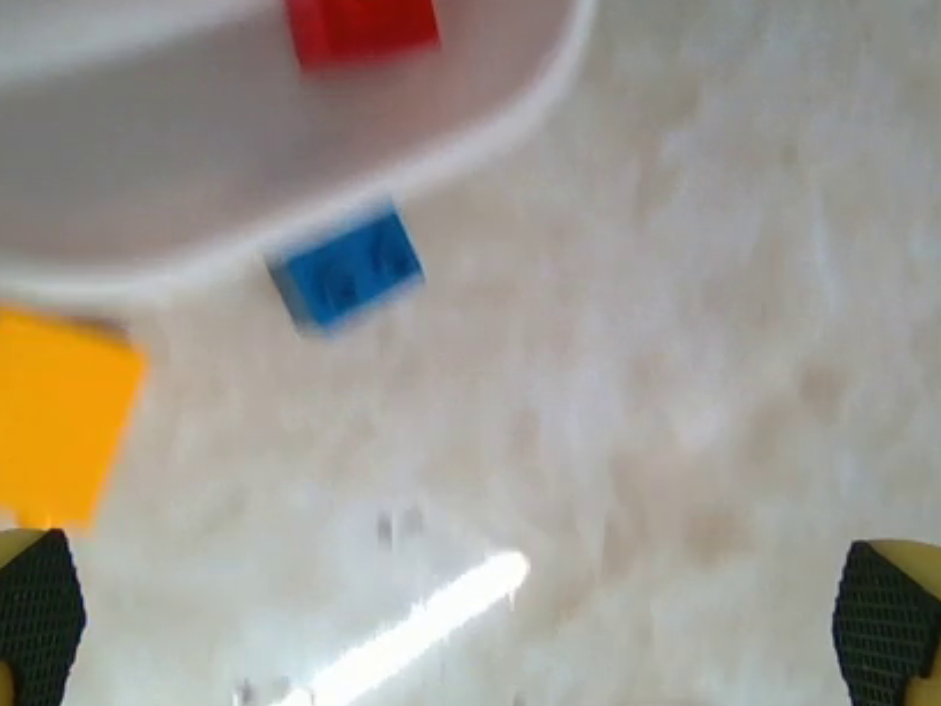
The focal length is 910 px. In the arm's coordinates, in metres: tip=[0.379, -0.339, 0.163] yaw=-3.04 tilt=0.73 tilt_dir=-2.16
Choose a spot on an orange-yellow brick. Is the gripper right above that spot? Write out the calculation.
Orange-yellow brick: pixel (47, 397)
Going straight down, the gripper lands at: (160, 434)
Error right in the image ≈ -0.028 m
Error up in the image ≈ 0.011 m
Image right, in the arm's axes = (cos(yaw), sin(yaw)) = (cos(-3.04), sin(-3.04)) = (-0.995, -0.101)
Image up, in the arm's axes = (-sin(yaw), cos(yaw)) = (0.101, -0.995)
Move = error right × image right + error up × image up = -0.028 × (-0.995, -0.101) + 0.011 × (0.101, -0.995) = (0.029, -0.008) m
Target = tip + move = (0.379, -0.339) + (0.029, -0.008) = (0.408, -0.347) m
Distance to move = √(0.029² + (-0.008)²) = 0.030 m
Lined up (within 0.02 m)? 0.030 ≥ 0.02, so no
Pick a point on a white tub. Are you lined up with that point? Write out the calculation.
White tub: pixel (68, 132)
Going straight down, the gripper lands at: (160, 434)
Error right in the image ≈ -0.024 m
Error up in the image ≈ 0.071 m
Image right, in the arm's axes = (cos(yaw), sin(yaw)) = (cos(-3.04), sin(-3.04)) = (-0.995, -0.101)
Image up, in the arm's axes = (-sin(yaw), cos(yaw)) = (0.101, -0.995)
Move = error right × image right + error up × image up = -0.024 × (-0.995, -0.101) + 0.071 × (0.101, -0.995) = (0.031, -0.068) m
Target = tip + move = (0.379, -0.339) + (0.031, -0.068) = (0.410, -0.407) m
Distance to move = √(0.031² + (-0.068)²) = 0.075 m
Lined up (within 0.02 m)? 0.075 ≥ 0.02, so no
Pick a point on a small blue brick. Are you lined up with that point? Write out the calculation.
Small blue brick: pixel (340, 278)
Going straight down, the gripper lands at: (160, 434)
Error right in the image ≈ 0.037 m
Error up in the image ≈ 0.037 m
Image right, in the arm's axes = (cos(yaw), sin(yaw)) = (cos(-3.04), sin(-3.04)) = (-0.995, -0.101)
Image up, in the arm's axes = (-sin(yaw), cos(yaw)) = (0.101, -0.995)
Move = error right × image right + error up × image up = 0.037 × (-0.995, -0.101) + 0.037 × (0.101, -0.995) = (-0.033, -0.041) m
Target = tip + move = (0.379, -0.339) + (-0.033, -0.041) = (0.346, -0.380) m
Distance to move = √((-0.033)² + (-0.041)²) = 0.053 m
Lined up (within 0.02 m)? 0.053 ≥ 0.02, so no
